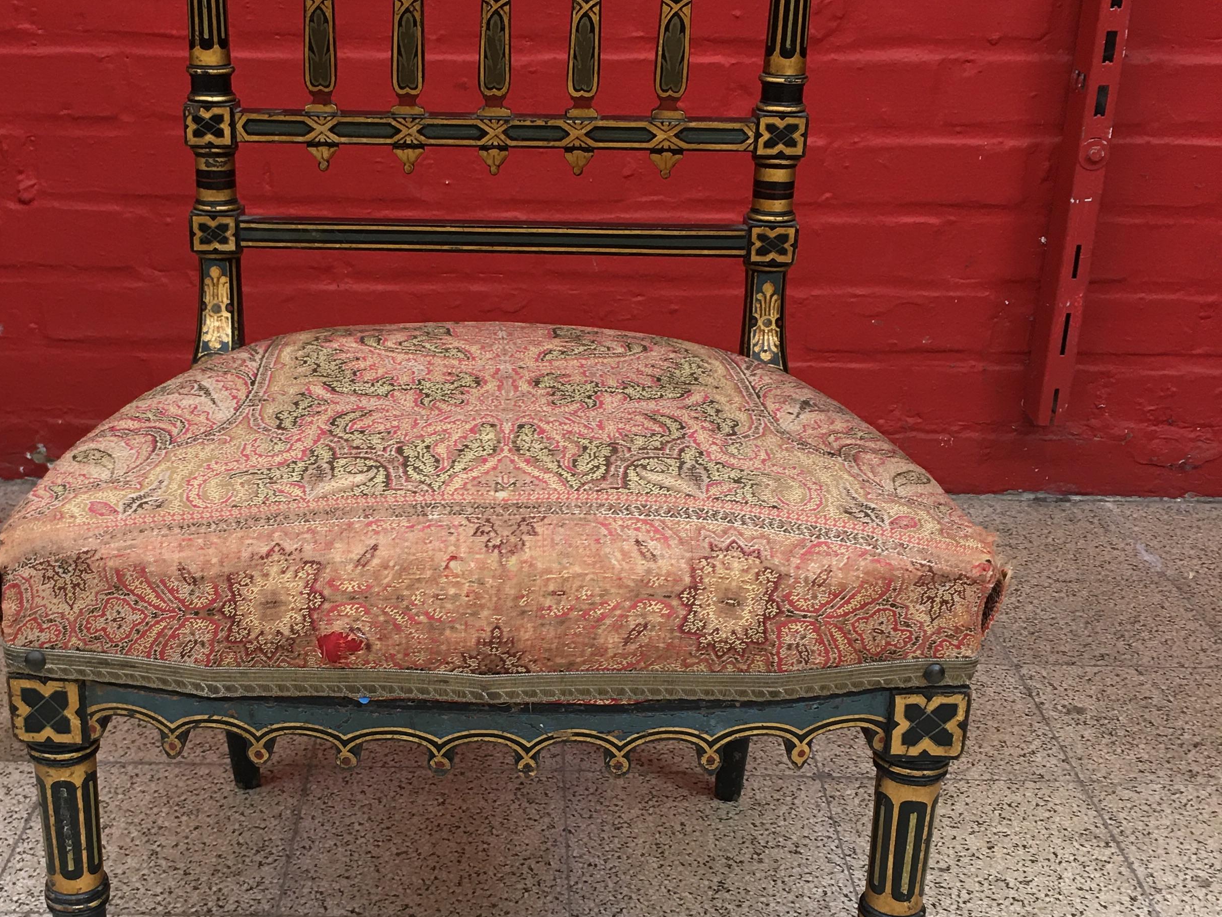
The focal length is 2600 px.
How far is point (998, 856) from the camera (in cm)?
170.0
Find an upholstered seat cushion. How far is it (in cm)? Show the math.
Pixel: (496, 528)
Opposite edges: (14, 520), (986, 536)
Apparent span = √((986 − 14)² + (536 − 520)²) = 972 px
Physical span ≈ 48.3 cm
Distance from the camera = focal length × physical span ÷ apparent span = 2600 × 48.3 ÷ 972 = 129.2 cm
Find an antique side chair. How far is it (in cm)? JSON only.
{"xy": [500, 440], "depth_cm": 135.4}
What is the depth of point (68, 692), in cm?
130.2
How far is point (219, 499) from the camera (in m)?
1.307
